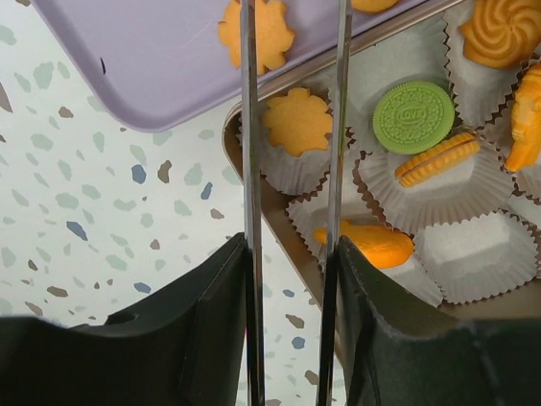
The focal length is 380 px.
Horizontally in the image, is the orange flower on the left or the right of the lavender tray @ <145, 32>?
Answer:
right
are my fingertips right of the green disc? Yes or no?
Answer:
no
Using the orange swirl as the anchor, say whether the green disc is right or left of it in the image.
Answer:
left
If the robot picked up the green disc, which way would it have to carry it in the image to reach the lavender tray @ <145, 32>, down or up?
Answer:
up
